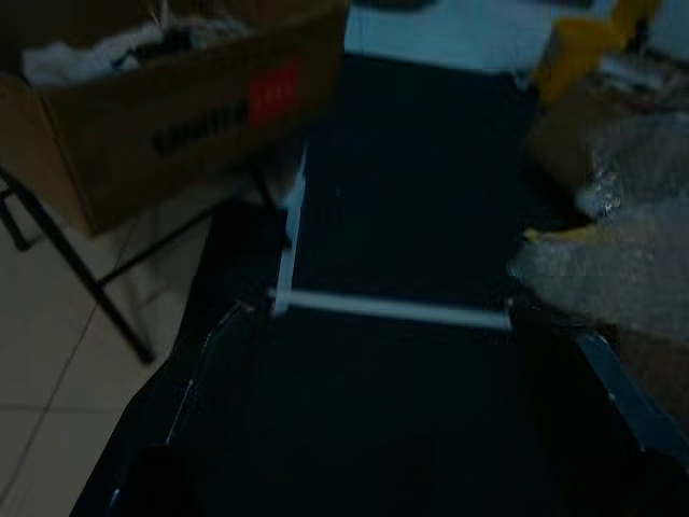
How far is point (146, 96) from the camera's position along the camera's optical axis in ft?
1.39

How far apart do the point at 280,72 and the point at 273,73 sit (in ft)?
0.04

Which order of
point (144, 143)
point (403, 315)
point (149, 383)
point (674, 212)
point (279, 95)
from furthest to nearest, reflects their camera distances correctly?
point (403, 315)
point (279, 95)
point (144, 143)
point (674, 212)
point (149, 383)

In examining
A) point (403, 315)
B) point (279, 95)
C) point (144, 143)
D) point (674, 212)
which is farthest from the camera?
point (403, 315)

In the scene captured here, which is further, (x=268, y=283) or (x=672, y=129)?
(x=268, y=283)

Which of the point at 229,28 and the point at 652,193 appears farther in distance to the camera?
the point at 229,28

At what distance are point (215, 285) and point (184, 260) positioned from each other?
0.10 meters

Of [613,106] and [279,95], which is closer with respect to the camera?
[279,95]

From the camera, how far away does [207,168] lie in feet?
1.82

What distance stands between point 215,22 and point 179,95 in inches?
8.48

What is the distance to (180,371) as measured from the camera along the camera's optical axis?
0.07 metres

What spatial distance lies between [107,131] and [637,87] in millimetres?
1229

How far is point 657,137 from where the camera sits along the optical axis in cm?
32.7

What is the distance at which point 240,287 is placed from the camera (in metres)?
0.94

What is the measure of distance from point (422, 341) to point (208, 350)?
0.86 metres

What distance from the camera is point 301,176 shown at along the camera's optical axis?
1.20 metres

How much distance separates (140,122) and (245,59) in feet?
0.46

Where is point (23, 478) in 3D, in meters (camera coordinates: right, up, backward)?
(-0.497, -0.336, -0.675)

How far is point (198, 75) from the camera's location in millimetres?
457

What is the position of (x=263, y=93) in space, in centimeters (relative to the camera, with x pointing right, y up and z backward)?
(-10.9, 20.6, -55.6)

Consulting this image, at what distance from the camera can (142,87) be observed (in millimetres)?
415

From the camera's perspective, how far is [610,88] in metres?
1.15

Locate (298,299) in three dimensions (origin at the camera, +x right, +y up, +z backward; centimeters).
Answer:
(-10.8, -8.9, -93.6)
